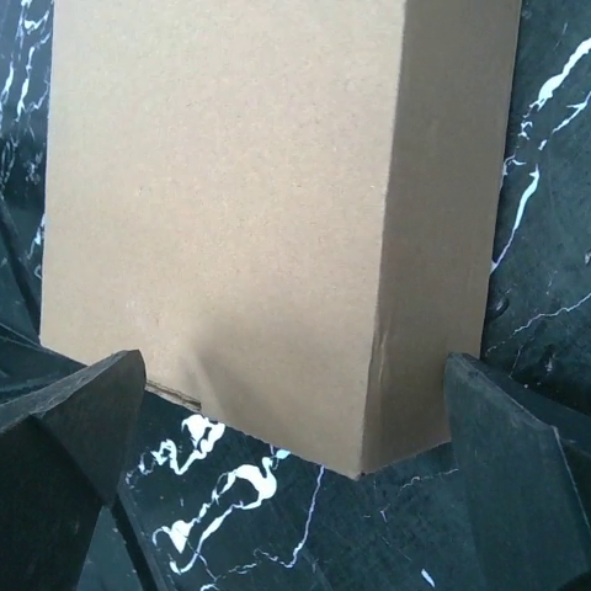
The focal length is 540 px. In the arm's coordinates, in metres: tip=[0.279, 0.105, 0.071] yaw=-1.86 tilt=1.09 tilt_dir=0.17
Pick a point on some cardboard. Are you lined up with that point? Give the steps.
Cardboard: at (278, 129)
Going straight down, the gripper lands at: (289, 364)
Error right in the picture ≈ 0.003 m
Error up in the picture ≈ 0.063 m
Picture right, in the arm's axes = (cos(yaw), sin(yaw)) = (cos(-1.86), sin(-1.86)) = (-0.285, -0.958)
Picture up, in the arm's axes = (-sin(yaw), cos(yaw)) = (0.958, -0.285)
Move = error right · picture right + error up · picture up = 0.003 · (-0.285, -0.958) + 0.063 · (0.958, -0.285) = (0.059, -0.021) m
Target = tip + move = (0.279, 0.105) + (0.059, -0.021) = (0.338, 0.084) m
Length of the move = √(0.059² + (-0.021)²) = 0.063 m
Lined up (within 0.02 m)? 0.063 ≥ 0.02, so no
